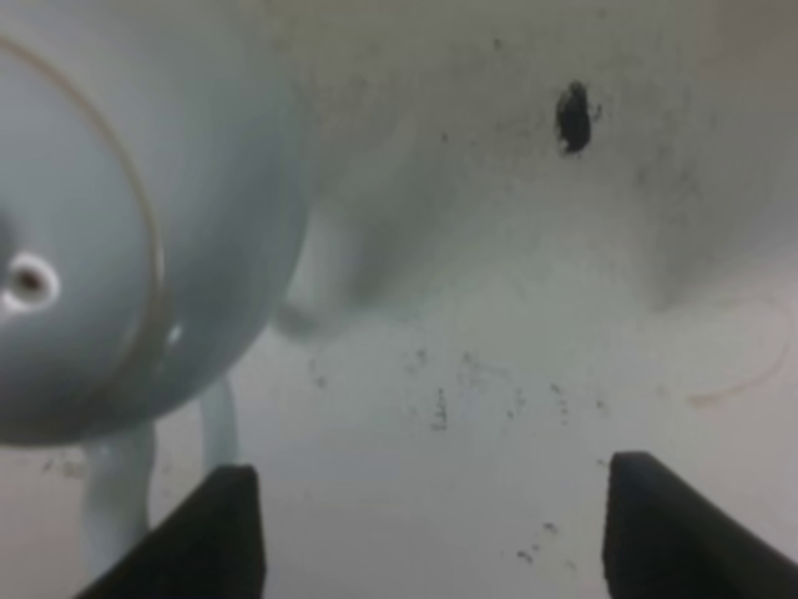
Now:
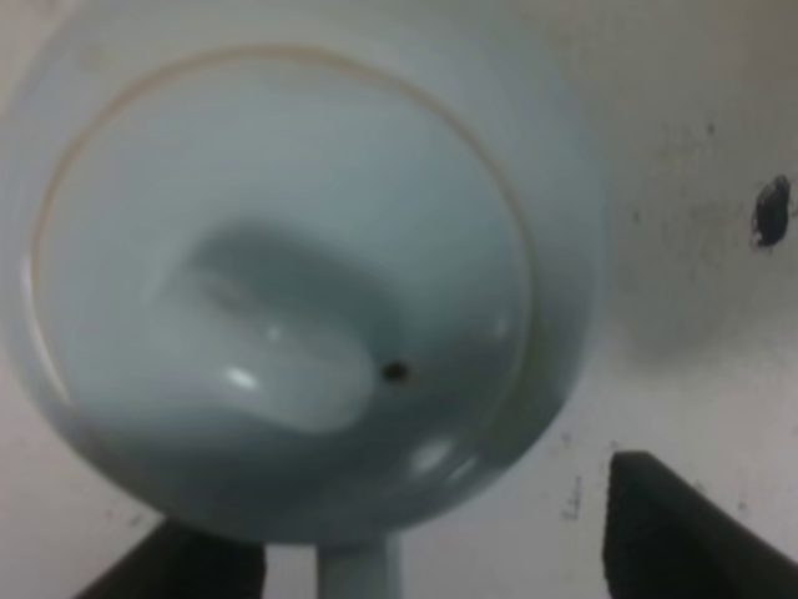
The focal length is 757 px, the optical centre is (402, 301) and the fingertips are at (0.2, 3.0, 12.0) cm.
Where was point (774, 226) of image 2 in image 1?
[578, 131]
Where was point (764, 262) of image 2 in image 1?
[575, 164]
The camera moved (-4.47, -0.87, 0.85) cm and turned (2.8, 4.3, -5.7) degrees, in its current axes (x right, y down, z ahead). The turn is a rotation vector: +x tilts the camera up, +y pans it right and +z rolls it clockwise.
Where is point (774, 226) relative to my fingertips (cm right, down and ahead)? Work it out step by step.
Match in image 1: (578, 131)
Lens distortion: small
Without the rotation = (578, 131) rotated by (-2.8, -4.3, 5.7) degrees = (532, 187)
Shift in x = 532 - 774 = -242 px
Pixels from centre = 532 - 402 = 130 px
Depth = (focal length · move right - pixels from centre · move ahead) / shift = (757 · (-4.47) - 130 · 0.85) / (-242) = (-3383.79 - 110.5) / (-242) = -3494.29 / (-242) = 14.4 cm
Right of the camera = (x - centre x) · depth / focal length = (774 - 402) · 14.4 / 757 = 7.1 cm
Down from the camera = (y - centre y) · depth / focal length = (226 - 301) · 14.4 / 757 = -1.4 cm
Offset = (right, down, depth) - fingertips = (7.1, -1.4, 14.4) - (0.2, 3.0, 12.0) = (6.9, -4.4, 2.4) cm
Is that point where the fingertips would close? no
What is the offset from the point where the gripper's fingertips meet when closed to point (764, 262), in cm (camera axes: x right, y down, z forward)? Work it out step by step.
Match in image 1: (575, 164)
Lens distortion: small
Without the rotation = (575, 164) rotated by (-2.8, -4.3, 5.7) degrees = (526, 218)
Shift in x = 526 - 764 = -238 px
Pixels from centre = 526 - 402 = 124 px
Depth = (focal length · move right - pixels from centre · move ahead) / shift = (757 · (-4.47) - 124 · 0.85) / (-238) = (-3383.79 - 105.4) / (-238) = -3489.19 / (-238) = 14.7 cm
Right of the camera = (x - centre x) · depth / focal length = (764 - 402) · 14.7 / 757 = 7.0 cm
Down from the camera = (y - centre y) · depth / focal length = (262 - 301) · 14.7 / 757 = -0.8 cm
Offset = (right, down, depth) - fingertips = (7.0, -0.8, 14.7) - (0.2, 3.0, 12.0) = (6.8, -3.8, 2.7) cm
Is that point where the fingertips would close? no
